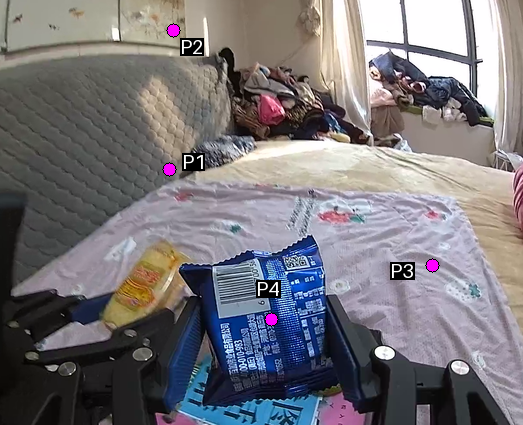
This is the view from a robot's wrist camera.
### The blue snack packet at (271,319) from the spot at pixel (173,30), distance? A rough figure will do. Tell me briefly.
Roughly 1779 millimetres in a straight line.

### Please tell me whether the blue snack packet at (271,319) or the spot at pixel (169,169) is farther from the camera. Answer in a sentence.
The spot at pixel (169,169) lies farther out.

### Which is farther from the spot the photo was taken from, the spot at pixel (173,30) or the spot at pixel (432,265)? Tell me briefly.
Farther: the spot at pixel (173,30)

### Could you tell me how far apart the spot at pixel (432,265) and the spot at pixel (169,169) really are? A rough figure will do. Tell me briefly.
Approximately 1006 millimetres.

